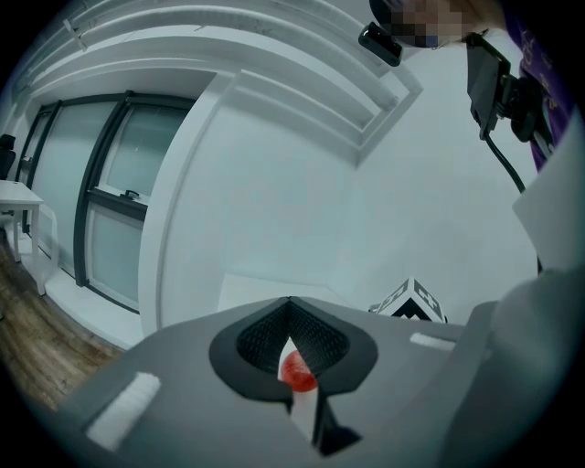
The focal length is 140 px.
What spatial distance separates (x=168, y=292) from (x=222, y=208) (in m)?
0.513

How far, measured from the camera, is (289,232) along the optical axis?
0.717 m

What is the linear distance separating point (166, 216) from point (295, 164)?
2.199ft

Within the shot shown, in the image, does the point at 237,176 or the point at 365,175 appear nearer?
the point at 237,176

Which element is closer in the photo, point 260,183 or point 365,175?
point 260,183

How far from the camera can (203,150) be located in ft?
1.760

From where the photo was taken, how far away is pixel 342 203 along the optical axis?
2.671ft

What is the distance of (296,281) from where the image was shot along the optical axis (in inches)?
29.85

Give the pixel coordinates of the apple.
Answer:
(297,370)

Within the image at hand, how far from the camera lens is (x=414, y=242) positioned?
45.4 centimetres

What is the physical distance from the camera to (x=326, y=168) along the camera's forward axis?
0.757m

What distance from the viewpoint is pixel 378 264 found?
57.6cm

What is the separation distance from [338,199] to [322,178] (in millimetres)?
164

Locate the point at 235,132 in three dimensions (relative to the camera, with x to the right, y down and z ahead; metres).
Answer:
(-0.283, -0.504, 0.573)

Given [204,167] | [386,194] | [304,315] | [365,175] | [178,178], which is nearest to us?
[304,315]

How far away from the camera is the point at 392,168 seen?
23.31 inches

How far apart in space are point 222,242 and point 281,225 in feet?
0.992

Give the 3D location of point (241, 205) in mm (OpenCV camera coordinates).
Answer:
(-238, -129, 625)
